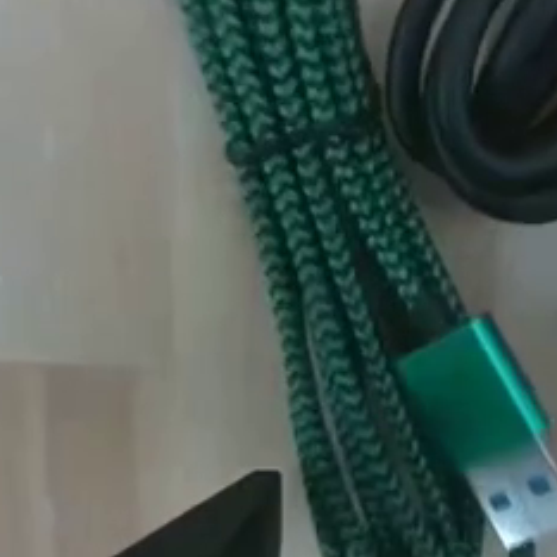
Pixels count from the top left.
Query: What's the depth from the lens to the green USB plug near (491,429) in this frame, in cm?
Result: approx. 9.6 centimeters
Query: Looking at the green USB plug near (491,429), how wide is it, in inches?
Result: approx. 0.5 inches
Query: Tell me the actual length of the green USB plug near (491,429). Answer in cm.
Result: approx. 2.9 centimeters
